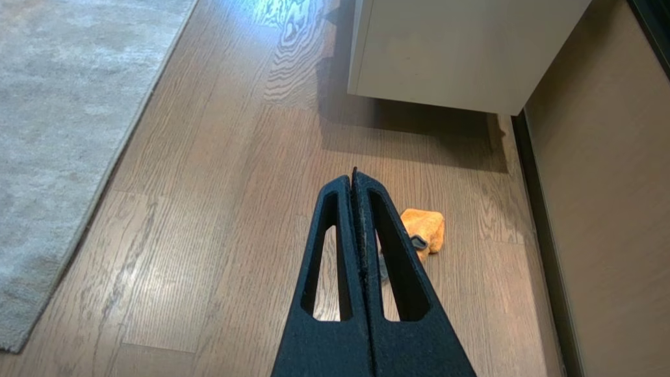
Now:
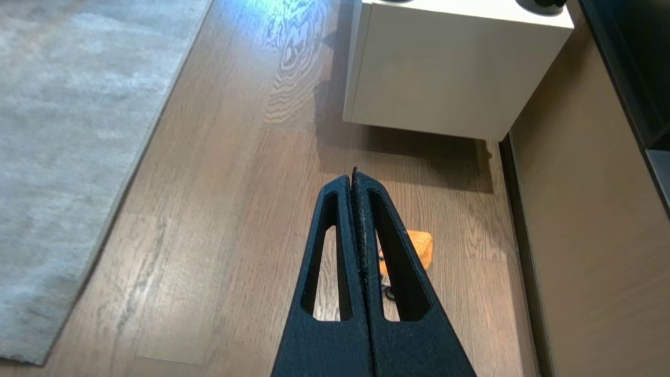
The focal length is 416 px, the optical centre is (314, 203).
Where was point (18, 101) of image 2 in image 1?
[1, 75]
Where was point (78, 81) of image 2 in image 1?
[65, 55]
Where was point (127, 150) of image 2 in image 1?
[117, 126]
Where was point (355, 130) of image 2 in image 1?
[360, 106]
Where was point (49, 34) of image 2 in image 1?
[36, 7]
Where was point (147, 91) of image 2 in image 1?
[139, 66]
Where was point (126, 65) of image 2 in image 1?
[117, 39]
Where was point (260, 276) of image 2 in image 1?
[259, 258]
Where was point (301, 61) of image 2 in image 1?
[302, 37]
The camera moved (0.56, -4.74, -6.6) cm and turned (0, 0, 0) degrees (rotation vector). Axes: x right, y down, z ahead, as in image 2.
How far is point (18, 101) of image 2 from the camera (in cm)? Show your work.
Same point in image 1: (1, 75)
Lens distortion: small
With the camera's turn undone = (1, 75) rotated by (0, 0, 0) degrees = (1, 75)
Shift in y = 75 - 101 = -26 px
Pixels from centre = 75 - 203 = -128 px
Depth = (focal length × move down - pixels from centre × move ahead) / shift = (416 × (-4.74) - (-128) × (-6.6)) / (-26) = (-1971.84 - 844.8) / (-26) = -2816.64 / (-26) = 108.3 cm
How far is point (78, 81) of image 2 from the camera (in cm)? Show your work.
Same point in image 1: (65, 55)
Lens distortion: small
With the camera's turn undone = (65, 55) rotated by (0, 0, 0) degrees = (65, 55)
Shift in y = 55 - 81 = -26 px
Pixels from centre = 55 - 203 = -148 px
Depth = (focal length × move down - pixels from centre × move ahead) / shift = (416 × (-4.74) - (-148) × (-6.6)) / (-26) = (-1971.84 - 976.8) / (-26) = -2948.64 / (-26) = 113.4 cm
